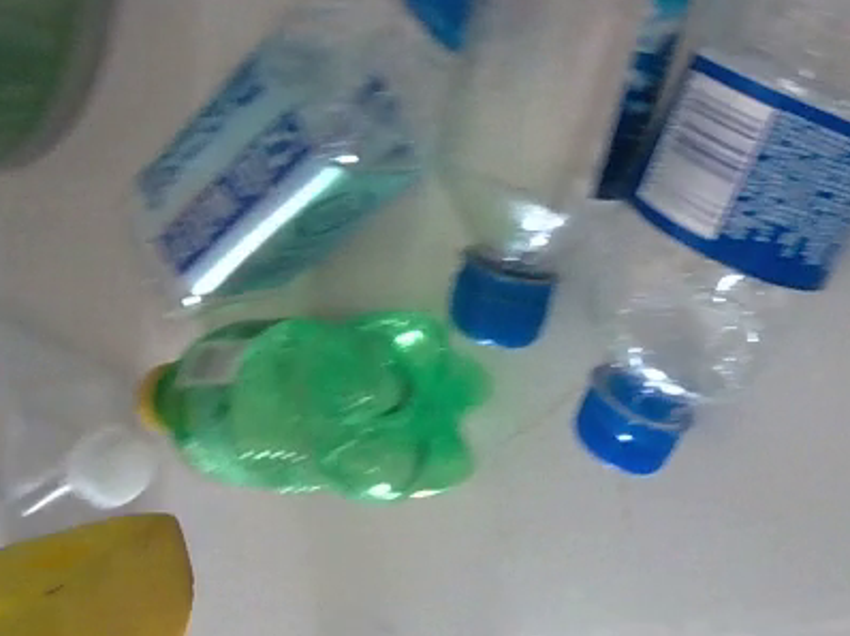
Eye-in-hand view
Sorting the blue cap located at x=628, y=421 and the green bottle located at x=297, y=404 by pixel x in ascending order, which comes first, the green bottle located at x=297, y=404 or the blue cap located at x=628, y=421?
the green bottle
If this photo were flipped horizontally, which side of the blue-capped bottle located at x=829, y=30 would the blue cap located at x=628, y=421 appear on, left or right?
right
Suppose the right side of the image were blacked out. Would the blue-capped bottle located at x=829, y=30 be hidden?
yes
Is the sign of range_to(the green bottle located at x=297, y=404) minus range_to(the blue-capped bottle located at x=829, y=30) negative or positive?
positive
Right or left: which direction should I push the green bottle located at x=297, y=404 to close its gap with the photo's centre line?
right
